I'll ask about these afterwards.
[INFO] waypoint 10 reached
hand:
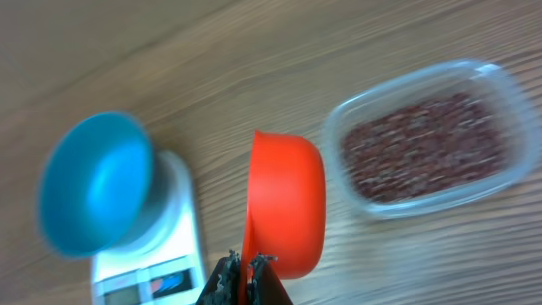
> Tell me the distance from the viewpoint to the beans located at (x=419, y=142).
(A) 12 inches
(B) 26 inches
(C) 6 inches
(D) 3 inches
(A) 12 inches
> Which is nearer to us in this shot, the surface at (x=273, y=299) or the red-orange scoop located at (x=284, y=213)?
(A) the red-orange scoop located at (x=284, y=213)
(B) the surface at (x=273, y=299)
(B) the surface at (x=273, y=299)
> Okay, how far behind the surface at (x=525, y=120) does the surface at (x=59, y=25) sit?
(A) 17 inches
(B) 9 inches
(B) 9 inches
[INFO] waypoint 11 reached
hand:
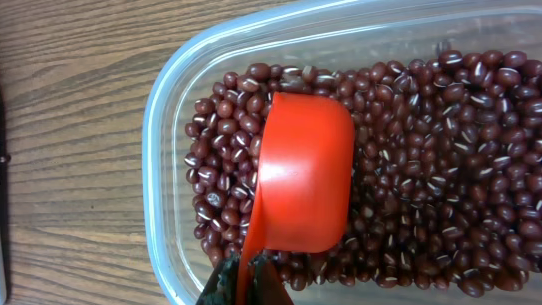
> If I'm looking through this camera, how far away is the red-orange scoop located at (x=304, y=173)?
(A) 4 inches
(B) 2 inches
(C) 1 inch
(A) 4 inches
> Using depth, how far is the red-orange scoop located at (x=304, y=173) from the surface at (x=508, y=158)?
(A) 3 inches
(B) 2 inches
(A) 3 inches
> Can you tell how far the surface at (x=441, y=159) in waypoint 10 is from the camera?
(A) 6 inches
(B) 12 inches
(B) 12 inches
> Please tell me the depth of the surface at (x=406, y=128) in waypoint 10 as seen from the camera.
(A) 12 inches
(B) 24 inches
(A) 12 inches
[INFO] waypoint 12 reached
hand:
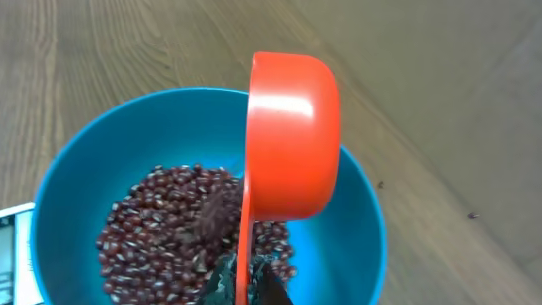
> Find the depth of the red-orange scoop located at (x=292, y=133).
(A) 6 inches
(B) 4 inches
(B) 4 inches
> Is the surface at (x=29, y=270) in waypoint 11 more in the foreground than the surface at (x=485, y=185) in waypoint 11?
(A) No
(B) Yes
(A) No
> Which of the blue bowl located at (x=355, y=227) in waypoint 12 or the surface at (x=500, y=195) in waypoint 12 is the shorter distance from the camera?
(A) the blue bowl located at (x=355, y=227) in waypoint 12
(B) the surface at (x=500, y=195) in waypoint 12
(A) the blue bowl located at (x=355, y=227) in waypoint 12
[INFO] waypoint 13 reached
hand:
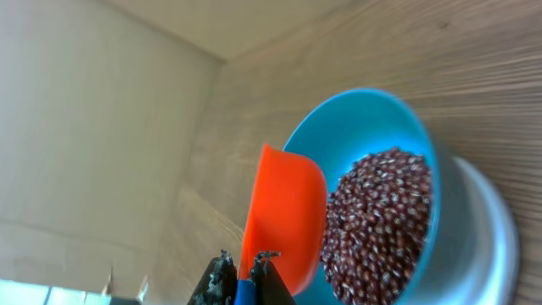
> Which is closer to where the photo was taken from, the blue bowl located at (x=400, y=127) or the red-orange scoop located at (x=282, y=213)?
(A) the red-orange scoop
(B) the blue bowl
(A) the red-orange scoop
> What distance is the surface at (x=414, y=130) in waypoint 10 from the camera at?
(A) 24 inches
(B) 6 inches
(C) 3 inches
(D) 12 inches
(D) 12 inches
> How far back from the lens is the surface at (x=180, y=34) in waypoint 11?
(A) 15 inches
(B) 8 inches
(B) 8 inches
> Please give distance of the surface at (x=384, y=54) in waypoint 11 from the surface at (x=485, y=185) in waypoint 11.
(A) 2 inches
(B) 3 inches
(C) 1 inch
(B) 3 inches
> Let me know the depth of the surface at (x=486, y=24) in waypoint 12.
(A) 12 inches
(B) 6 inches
(A) 12 inches
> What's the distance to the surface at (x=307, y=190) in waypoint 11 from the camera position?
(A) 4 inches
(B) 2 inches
(A) 4 inches
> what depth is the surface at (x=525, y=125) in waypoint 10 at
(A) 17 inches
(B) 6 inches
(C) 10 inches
(C) 10 inches
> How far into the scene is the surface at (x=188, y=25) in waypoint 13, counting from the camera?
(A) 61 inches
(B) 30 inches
(B) 30 inches
